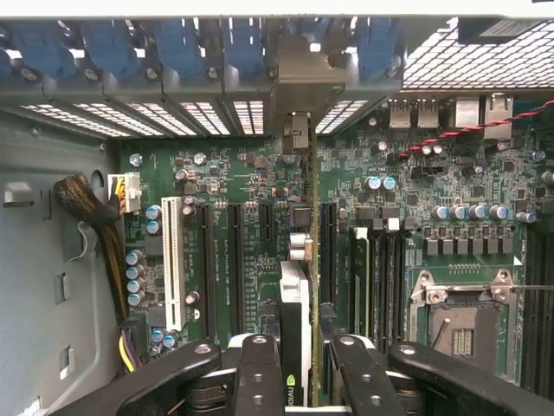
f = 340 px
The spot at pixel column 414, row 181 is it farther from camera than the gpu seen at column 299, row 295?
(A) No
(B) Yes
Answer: B
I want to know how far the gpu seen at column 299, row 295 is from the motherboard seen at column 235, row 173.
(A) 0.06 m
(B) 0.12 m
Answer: B
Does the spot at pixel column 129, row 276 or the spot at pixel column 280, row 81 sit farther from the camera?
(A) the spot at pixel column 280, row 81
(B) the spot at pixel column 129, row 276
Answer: B
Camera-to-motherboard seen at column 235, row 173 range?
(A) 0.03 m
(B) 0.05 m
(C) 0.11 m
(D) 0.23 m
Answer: D
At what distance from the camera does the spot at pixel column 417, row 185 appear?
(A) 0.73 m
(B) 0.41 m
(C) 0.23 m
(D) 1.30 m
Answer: C
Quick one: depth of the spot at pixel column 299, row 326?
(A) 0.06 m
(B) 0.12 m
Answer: B
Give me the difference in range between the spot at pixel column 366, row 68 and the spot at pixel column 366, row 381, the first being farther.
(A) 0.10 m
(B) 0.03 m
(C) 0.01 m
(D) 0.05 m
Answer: B
